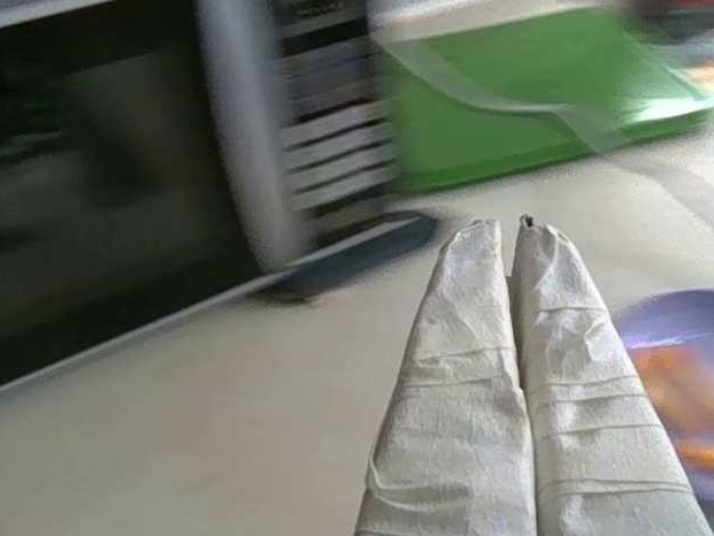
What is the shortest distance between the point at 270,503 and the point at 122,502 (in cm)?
10.3

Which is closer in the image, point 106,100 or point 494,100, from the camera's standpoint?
point 106,100

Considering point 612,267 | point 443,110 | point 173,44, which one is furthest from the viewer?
point 443,110

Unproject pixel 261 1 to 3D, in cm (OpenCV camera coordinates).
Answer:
(-5.9, -16.7, 47.9)

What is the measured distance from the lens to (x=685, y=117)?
74.4 cm

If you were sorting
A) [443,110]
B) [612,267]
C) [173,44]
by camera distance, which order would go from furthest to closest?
[443,110] > [612,267] > [173,44]

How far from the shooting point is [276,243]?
1.916ft

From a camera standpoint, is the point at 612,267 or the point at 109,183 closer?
the point at 109,183

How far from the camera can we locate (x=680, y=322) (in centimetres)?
56.0

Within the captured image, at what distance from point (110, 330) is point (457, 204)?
33.0 cm

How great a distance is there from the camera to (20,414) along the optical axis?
0.581 meters

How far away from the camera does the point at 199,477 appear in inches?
20.53

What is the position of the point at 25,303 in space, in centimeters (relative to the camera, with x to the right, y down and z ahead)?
(-22.3, 2.4, 52.3)

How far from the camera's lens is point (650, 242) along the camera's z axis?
0.639 m

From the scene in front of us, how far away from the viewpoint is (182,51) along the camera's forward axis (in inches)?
18.56

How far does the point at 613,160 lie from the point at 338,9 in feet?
1.163

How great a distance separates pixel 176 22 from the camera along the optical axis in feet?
1.513

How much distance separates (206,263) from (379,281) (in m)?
0.155

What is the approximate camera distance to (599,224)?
0.664 meters

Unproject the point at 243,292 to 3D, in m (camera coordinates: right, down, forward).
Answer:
(-0.098, 0.022, 0.658)

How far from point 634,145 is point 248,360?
1.457 feet

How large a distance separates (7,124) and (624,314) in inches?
17.17
